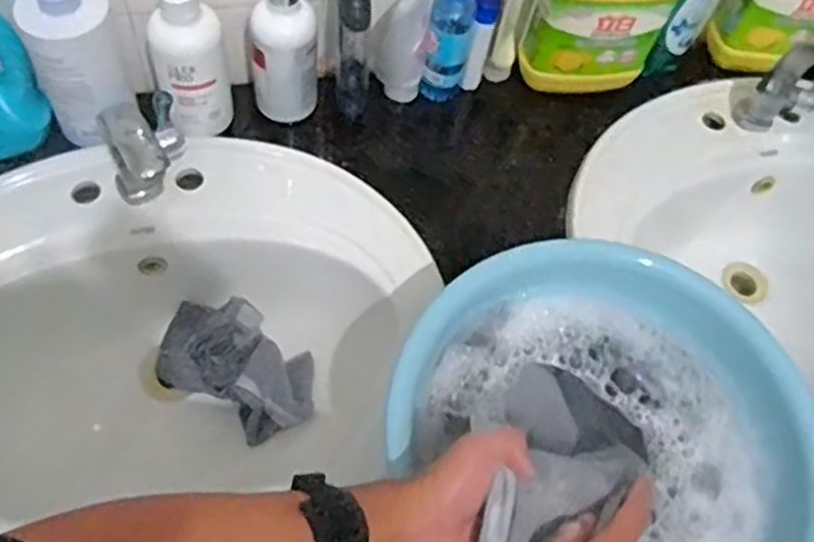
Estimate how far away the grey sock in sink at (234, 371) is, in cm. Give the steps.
Edges: (170, 321), (312, 415)
Physical span ≈ 17.8 cm
Apparent span = √((312 − 170)² + (415 − 321)²) = 170 px
Focal length ≈ 740 px
Depth = focal length × physical span / apparent span = 740 × 17.8 / 170 = 77.5 cm
